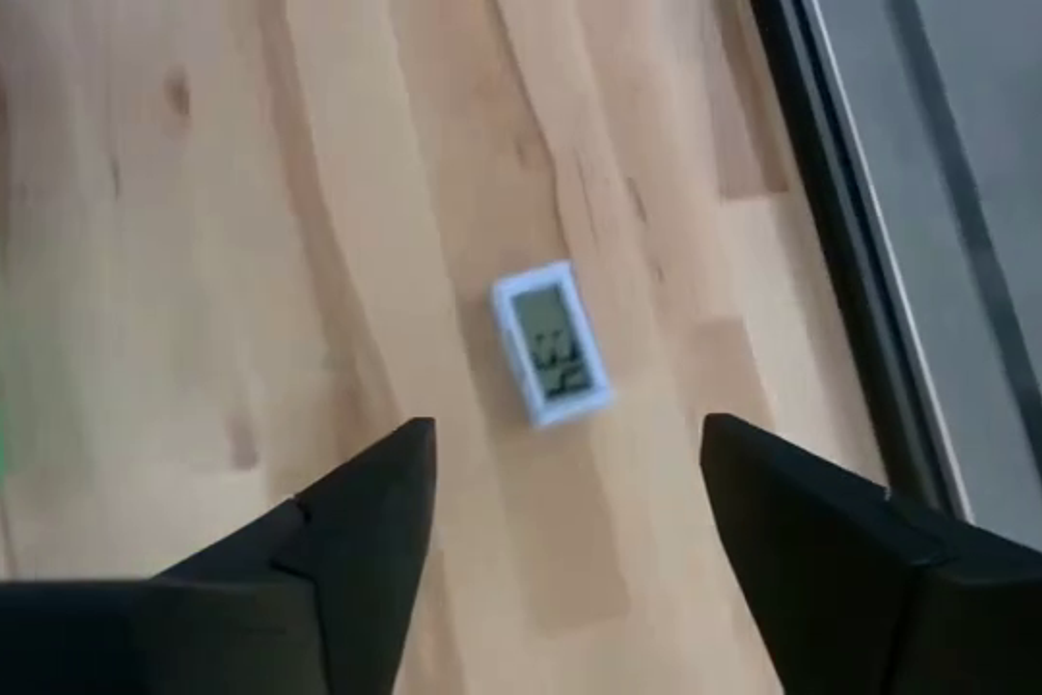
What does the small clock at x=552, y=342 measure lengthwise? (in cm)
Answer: 6.3 centimeters
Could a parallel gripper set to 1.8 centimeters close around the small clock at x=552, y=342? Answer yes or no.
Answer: no
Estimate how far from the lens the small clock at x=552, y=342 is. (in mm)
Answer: 260 millimeters
